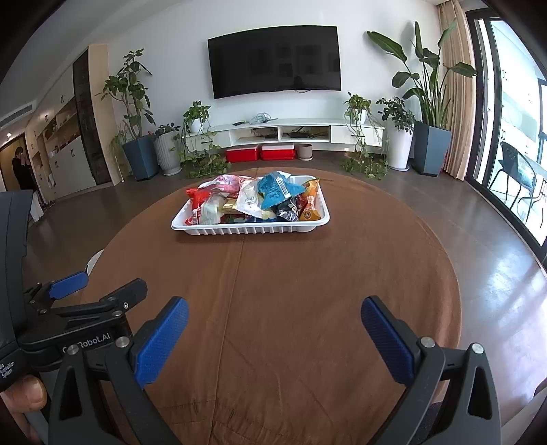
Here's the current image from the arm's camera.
Q1. Identify whichever of the tray near (x=251, y=228) and the point at (x=347, y=354) lies farther from the camera. Tell me briefly.
A1. The tray near (x=251, y=228), by depth.

Q2. Which of the point at (x=377, y=130) and the point at (x=352, y=289) is at the greater distance from the camera? Tell me briefly.
A2. the point at (x=377, y=130)

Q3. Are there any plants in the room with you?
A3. Yes, there are several potted plants along the far wall.

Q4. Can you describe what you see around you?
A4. I'm looking across a brown table in a bright, spacious room, with my black and blue gripper in the foreground. A white tray full of colourful packets sits near the far edge of the table. Behind it are a wall-mounted screen, a low white cabinet and several potted plants, with large glass doors on the right.

Q5. What distance is there between the point at (x=324, y=313) and the point at (x=235, y=155)? Give it in centimeters. Tell me briefly.
A5. It's about 210 cm.

Q6. Determine whether the point at (x=235, y=155) is located at a distance greater than 100 cm from the camera. Answer yes or no.
A6. Yes

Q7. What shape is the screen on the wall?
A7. It's rectangular.

